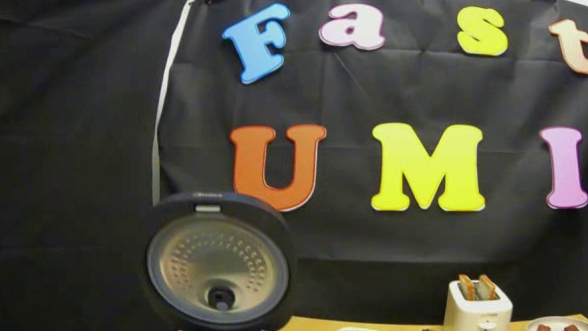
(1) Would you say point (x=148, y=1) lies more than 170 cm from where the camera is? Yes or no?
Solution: No.
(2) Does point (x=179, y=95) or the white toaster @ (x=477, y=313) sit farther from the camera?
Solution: Point (x=179, y=95).
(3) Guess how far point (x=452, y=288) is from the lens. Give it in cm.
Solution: 55.4 cm.
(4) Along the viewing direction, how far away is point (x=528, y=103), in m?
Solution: 0.737 m.
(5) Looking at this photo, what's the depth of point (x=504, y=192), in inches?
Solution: 29.1 in.
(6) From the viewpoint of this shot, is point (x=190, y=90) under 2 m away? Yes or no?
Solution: Yes.
